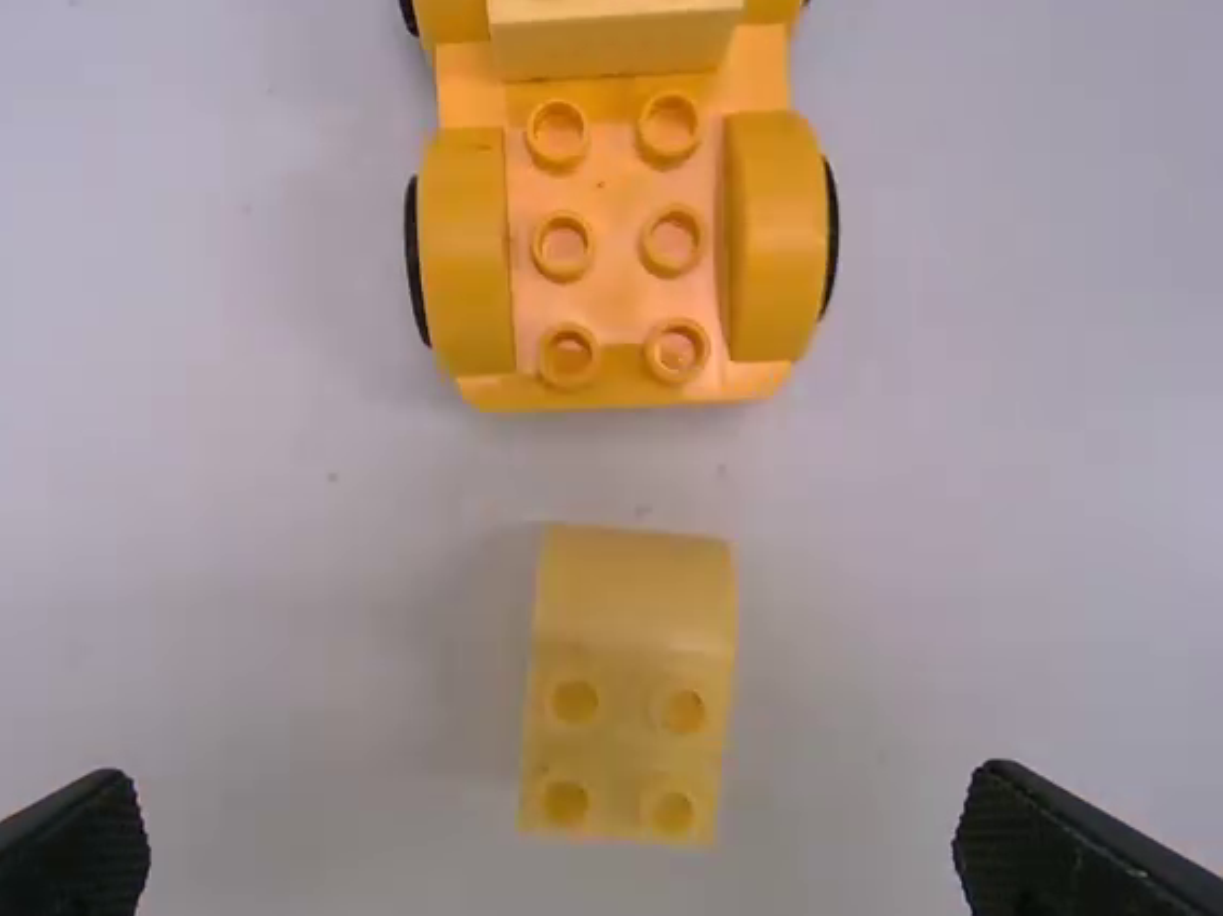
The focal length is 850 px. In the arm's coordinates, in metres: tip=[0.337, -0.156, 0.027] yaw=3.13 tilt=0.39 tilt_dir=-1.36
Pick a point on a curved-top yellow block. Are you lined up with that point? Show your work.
Curved-top yellow block: pixel (627, 681)
Going straight down, the gripper lands at: (576, 707)
Error right in the picture ≈ 0.008 m
Error up in the picture ≈ 0.004 m
Picture right, in the arm's axes = (cos(yaw), sin(yaw)) = (cos(3.13), sin(3.13)) = (-1.000, 0.012)
Picture up, in the arm's axes = (-sin(yaw), cos(yaw)) = (-0.012, -1.000)
Move = error right * picture right + error up * picture up = 0.008 * (-1.000, 0.012) + 0.004 * (-0.012, -1.000) = (-0.008, -0.004) m
Target = tip + move = (0.337, -0.156) + (-0.008, -0.004) = (0.329, -0.160) m
Length of the move = sqrt((-0.008)^2 + (-0.004)^2) = 0.009 m
Lined up (within 0.02 m)? 0.009 < 0.02, so yes
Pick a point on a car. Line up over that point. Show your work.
Car: pixel (619, 262)
Going straight down, the gripper lands at: (576, 707)
Error right in the picture ≈ 0.006 m
Error up in the picture ≈ 0.067 m
Picture right, in the arm's axes = (cos(yaw), sin(yaw)) = (cos(3.13), sin(3.13)) = (-1.000, 0.012)
Picture up, in the arm's axes = (-sin(yaw), cos(yaw)) = (-0.012, -1.000)
Move = error right * picture right + error up * picture up = 0.006 * (-1.000, 0.012) + 0.067 * (-0.012, -1.000) = (-0.007, -0.067) m
Target = tip + move = (0.337, -0.156) + (-0.007, -0.067) = (0.330, -0.223) m
Length of the move = sqrt((-0.007)^2 + (-0.067)^2) = 0.067 m
Lined up to begin with (within 0.02 m)? 0.067 >= 0.02, so no
